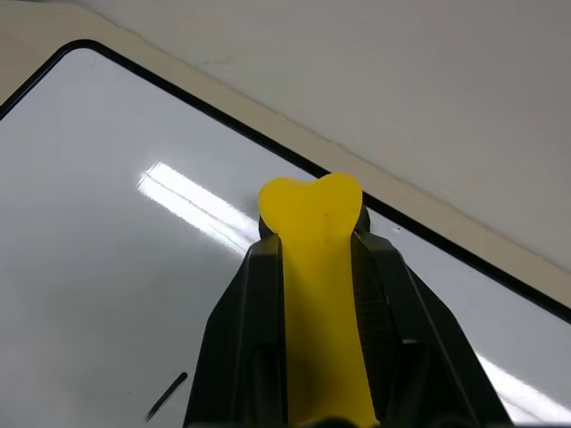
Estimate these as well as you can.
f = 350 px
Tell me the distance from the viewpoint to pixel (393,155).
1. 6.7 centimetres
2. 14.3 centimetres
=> 2
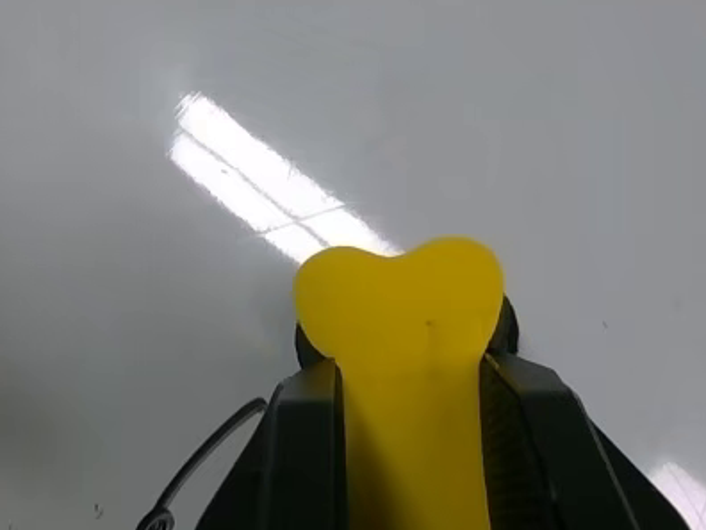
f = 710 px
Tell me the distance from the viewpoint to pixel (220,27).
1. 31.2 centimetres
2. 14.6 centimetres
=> 2
